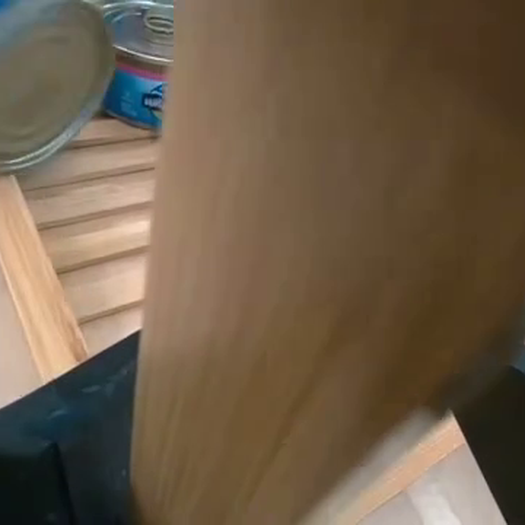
How much should the claw move across and up or down to aim at the can @ (142, 111)?
Answer:
Left by 7.7 centimetres, up by 4.3 centimetres.
how much further does the gripper need to advance to be level with the can @ (142, 111)
Answer:
16.4 centimetres.
